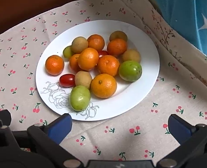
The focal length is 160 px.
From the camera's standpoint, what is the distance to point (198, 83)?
0.197 metres

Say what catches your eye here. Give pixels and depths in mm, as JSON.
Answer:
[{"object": "white plate", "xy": [144, 83], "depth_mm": 223}, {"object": "red cherry tomato", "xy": [67, 80], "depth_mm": 239}]

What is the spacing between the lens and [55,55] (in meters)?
0.252

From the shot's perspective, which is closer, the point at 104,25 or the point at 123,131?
the point at 123,131

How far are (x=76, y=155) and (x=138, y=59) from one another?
0.162 m

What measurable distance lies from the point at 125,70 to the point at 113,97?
0.041 metres

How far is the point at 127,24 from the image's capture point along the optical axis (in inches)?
11.46

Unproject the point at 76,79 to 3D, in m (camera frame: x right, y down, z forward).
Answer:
(-0.038, -0.007, 0.227)

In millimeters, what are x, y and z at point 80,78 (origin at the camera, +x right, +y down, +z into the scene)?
(-32, -8, 224)

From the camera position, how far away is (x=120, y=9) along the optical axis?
11.94 inches

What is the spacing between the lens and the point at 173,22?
17.8 centimetres

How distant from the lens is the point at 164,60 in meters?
0.238

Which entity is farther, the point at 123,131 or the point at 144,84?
the point at 144,84

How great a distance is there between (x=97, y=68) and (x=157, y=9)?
5.00 inches

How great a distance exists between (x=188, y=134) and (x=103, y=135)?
12.9 cm

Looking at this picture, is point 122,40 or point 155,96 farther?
point 122,40

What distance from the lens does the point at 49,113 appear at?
0.233 metres

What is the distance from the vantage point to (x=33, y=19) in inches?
14.46
